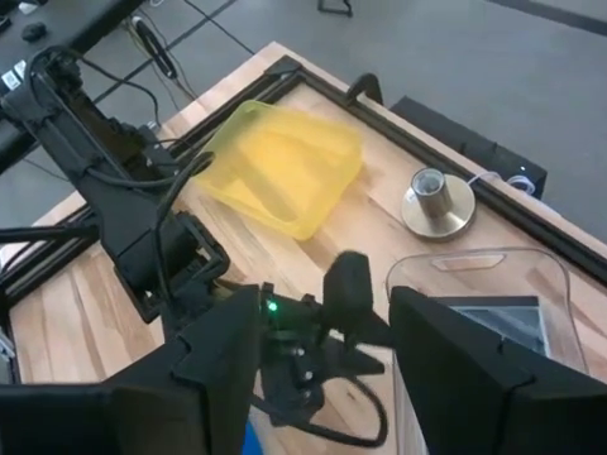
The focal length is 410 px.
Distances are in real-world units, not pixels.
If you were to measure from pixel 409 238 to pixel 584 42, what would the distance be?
5.800 feet

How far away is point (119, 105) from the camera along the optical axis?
91.90 inches

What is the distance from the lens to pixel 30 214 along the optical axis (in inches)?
84.81

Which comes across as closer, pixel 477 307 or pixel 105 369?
pixel 477 307

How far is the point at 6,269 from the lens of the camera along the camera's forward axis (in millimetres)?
769

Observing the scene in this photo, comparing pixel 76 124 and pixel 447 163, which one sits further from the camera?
pixel 447 163

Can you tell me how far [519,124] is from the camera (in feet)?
5.463

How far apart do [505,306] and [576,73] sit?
1655 mm

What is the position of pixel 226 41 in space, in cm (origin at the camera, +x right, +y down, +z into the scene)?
(-49.9, -121.3, 265.2)

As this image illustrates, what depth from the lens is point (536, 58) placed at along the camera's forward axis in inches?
71.06

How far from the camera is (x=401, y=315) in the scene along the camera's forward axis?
0.318 ft

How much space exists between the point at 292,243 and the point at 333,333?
0.980 ft

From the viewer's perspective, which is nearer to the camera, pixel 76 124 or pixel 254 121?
pixel 76 124

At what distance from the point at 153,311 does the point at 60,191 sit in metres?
2.223

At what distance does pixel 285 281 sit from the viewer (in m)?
0.603

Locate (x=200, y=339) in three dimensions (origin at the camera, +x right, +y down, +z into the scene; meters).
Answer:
(-0.018, 0.020, 0.071)

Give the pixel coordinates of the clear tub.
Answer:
(476, 268)

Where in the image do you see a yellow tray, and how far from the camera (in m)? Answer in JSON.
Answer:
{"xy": [280, 164], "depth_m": 0.728}

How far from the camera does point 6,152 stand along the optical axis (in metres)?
0.966
